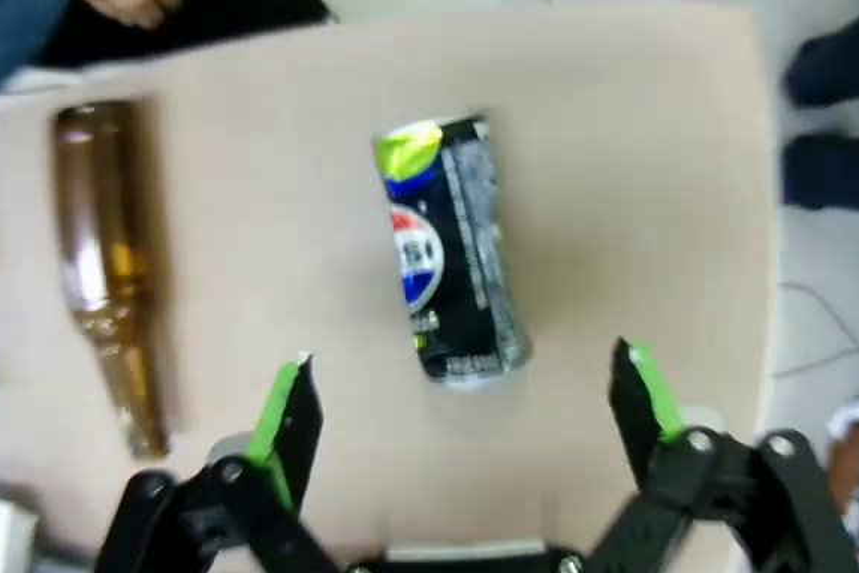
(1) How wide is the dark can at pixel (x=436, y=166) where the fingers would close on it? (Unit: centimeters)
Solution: approx. 4.1 cm
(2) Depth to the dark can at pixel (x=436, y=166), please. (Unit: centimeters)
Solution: approx. 21.6 cm
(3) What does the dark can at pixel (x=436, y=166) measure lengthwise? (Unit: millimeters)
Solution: approx. 108 mm
